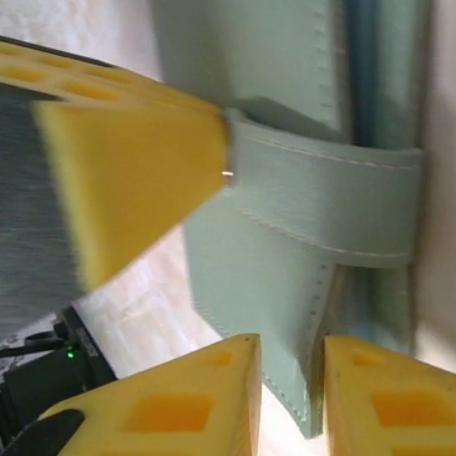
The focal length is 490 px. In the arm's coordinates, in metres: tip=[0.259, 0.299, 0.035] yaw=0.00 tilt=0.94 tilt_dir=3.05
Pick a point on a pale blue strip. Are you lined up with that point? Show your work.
Pale blue strip: pixel (351, 18)
Spot straight below the gripper: (348, 327)
Offset right in the image ≈ -0.008 m
Offset up in the image ≈ 0.061 m
Image right, in the arm's axes = (cos(yaw), sin(yaw)) = (cos(0.00), sin(0.00)) = (1.000, 0.000)
Image up, in the arm's axes = (-sin(yaw), cos(yaw)) = (0.000, 1.000)
Move = offset right × image right + offset up × image up = -0.008 × (1.000, 0.000) + 0.061 × (0.000, 1.000) = (-0.008, 0.061) m
Goal = tip + move = (0.259, 0.299) + (-0.008, 0.061) = (0.251, 0.360) m
Distance to move = √((-0.008)² + 0.061²) = 0.062 m
Lined up (within 0.02 m)? 0.062 ≥ 0.02, so no
